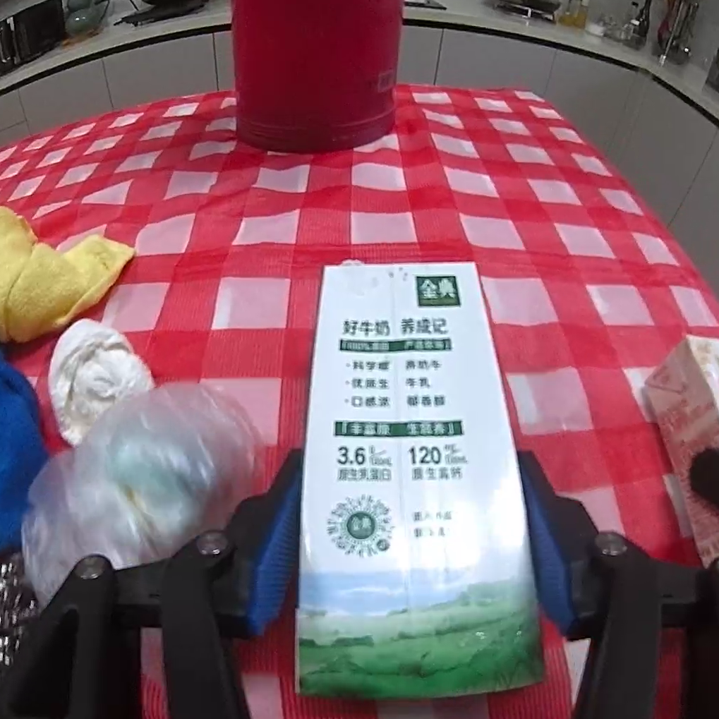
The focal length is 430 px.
Along the viewing direction, how far away is the red checked cloth? Reply in plain English.
Answer:
Roughly 25.7 cm from the viewpoint.
How wide is the green-and-white milk carton where the fingers would close on it? Reply in plain English.
Answer:
Just about 5.6 cm.
So how far is the crumpled white tissue at (93, 377) from the tall red thermos at (315, 10)? Reply in plain English.
Answer:
Roughly 24.3 cm.
At what distance from the camera does the green-and-white milk carton appear? Reply in plain English.
Answer:
Roughly 11.4 cm.
What distance separates the tall red thermos from the camera? Reply in plain English.
Answer:
The tall red thermos sits about 20.5 cm away.
